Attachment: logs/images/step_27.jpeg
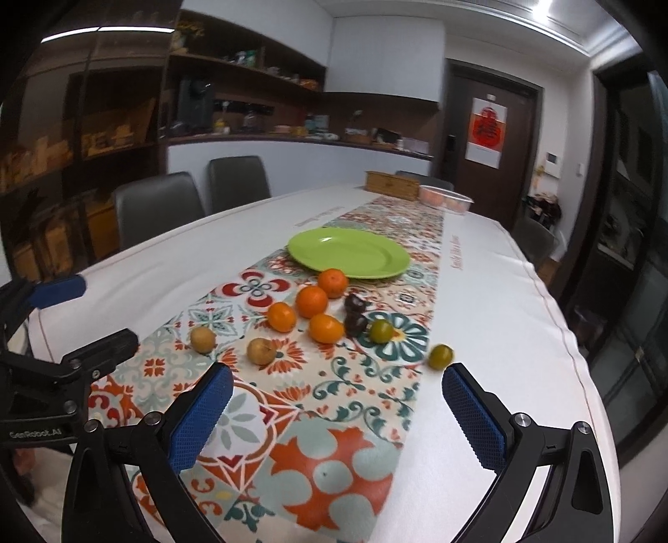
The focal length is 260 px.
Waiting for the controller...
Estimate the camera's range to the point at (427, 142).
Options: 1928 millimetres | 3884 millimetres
1928 millimetres
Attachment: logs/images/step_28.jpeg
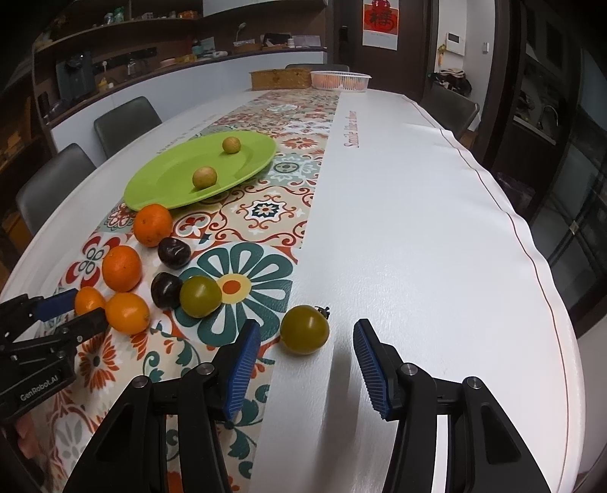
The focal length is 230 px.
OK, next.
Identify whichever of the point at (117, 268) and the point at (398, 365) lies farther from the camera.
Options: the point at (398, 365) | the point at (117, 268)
the point at (117, 268)
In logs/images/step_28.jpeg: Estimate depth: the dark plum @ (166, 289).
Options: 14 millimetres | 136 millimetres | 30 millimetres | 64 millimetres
136 millimetres
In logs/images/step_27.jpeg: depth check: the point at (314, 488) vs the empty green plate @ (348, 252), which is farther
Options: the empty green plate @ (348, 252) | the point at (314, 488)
the empty green plate @ (348, 252)
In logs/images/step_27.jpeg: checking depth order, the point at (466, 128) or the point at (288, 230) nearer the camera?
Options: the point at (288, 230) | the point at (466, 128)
the point at (288, 230)
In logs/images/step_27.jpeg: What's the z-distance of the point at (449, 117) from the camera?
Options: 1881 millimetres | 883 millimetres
1881 millimetres
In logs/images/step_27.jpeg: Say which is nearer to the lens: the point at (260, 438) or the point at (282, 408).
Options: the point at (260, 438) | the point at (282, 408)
the point at (260, 438)
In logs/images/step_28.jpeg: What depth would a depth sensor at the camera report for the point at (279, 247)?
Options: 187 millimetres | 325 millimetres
187 millimetres
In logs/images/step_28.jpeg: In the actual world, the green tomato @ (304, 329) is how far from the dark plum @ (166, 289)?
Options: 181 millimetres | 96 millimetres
96 millimetres
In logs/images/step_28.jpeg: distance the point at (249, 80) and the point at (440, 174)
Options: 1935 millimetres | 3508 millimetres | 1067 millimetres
1935 millimetres
